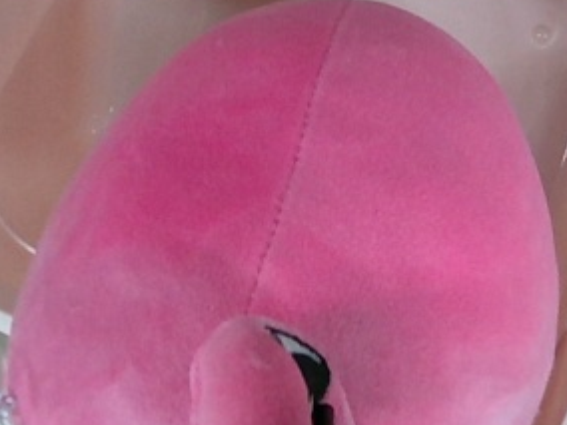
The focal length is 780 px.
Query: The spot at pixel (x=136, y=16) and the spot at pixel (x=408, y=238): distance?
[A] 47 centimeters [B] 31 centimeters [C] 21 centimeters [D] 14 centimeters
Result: B
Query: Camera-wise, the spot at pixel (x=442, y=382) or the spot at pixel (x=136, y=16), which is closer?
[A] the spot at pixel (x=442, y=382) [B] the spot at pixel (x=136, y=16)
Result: A
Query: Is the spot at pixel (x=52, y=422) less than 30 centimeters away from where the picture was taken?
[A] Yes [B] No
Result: A
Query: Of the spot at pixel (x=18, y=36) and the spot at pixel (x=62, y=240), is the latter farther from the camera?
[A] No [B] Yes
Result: A
